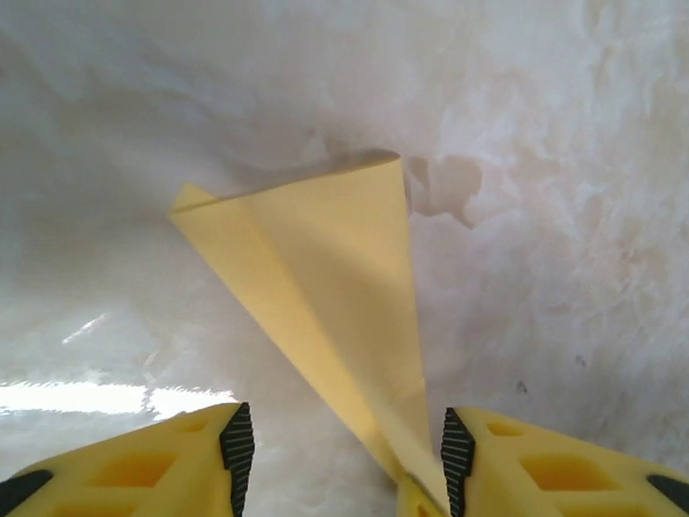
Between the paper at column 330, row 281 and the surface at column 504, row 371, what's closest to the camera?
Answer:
paper at column 330, row 281
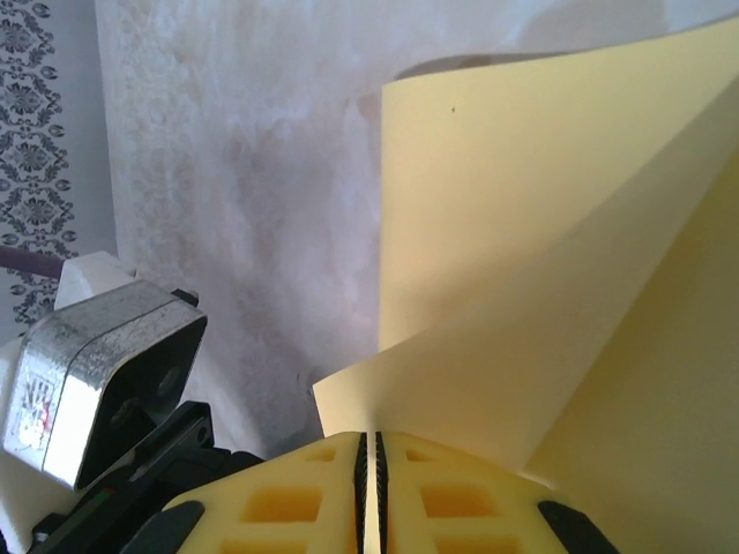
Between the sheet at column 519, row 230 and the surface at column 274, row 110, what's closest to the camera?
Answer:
sheet at column 519, row 230
